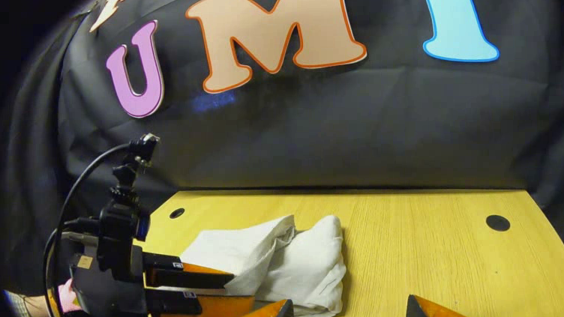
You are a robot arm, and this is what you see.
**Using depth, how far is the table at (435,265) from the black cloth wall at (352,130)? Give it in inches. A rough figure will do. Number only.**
14

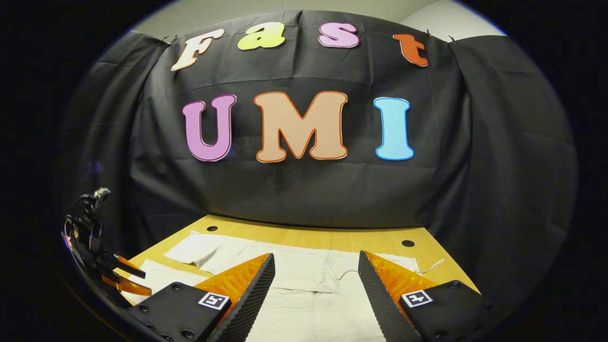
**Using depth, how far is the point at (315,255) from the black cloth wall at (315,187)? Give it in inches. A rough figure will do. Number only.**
11

